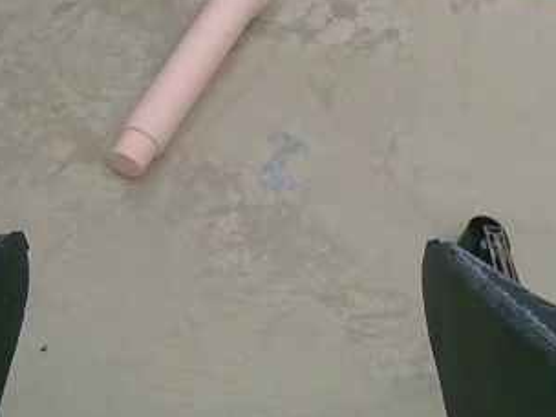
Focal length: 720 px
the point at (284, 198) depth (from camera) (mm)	488
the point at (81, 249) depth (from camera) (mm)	434
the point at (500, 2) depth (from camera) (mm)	670
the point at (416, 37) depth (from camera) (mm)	615
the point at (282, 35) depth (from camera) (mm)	579
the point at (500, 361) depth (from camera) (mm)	106
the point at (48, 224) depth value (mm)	438
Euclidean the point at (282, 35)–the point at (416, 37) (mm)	123
